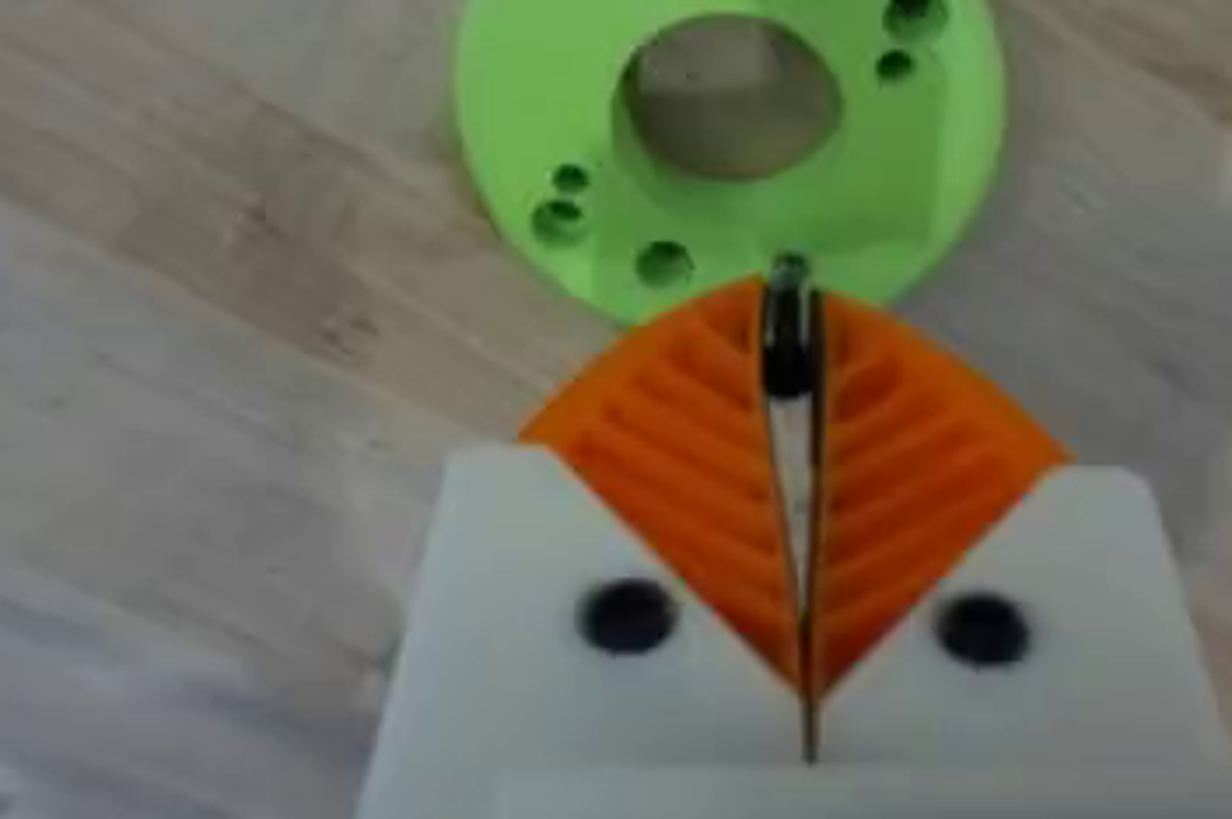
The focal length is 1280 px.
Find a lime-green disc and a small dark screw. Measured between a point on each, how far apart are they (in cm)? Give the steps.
Lime-green disc: pixel (526, 50), depth: about 20.0 cm
Small dark screw: pixel (785, 341), depth: about 18.4 cm
Difference in the image plane: about 6.0 cm
Depth difference = 20.0 - 18.4 = 1.6 cm
Straight-line distance = sqrt(difference in the image plane^2 + depth difference^2) = sqrt(6.0^2 + 1.6^2) = 6.2 cm
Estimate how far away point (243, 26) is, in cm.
21.7
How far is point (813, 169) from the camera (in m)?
0.218
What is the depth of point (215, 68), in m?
0.222
